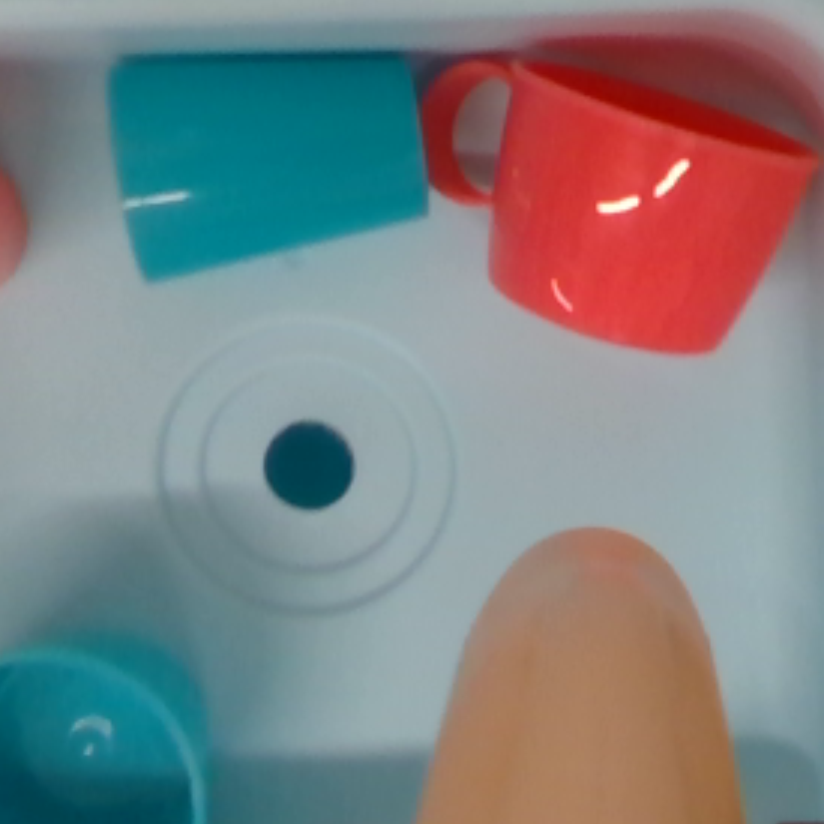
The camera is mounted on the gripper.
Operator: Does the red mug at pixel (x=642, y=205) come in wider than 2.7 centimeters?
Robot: Yes
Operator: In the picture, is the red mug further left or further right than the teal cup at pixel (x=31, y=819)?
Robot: right
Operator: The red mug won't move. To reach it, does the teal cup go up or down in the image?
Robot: up
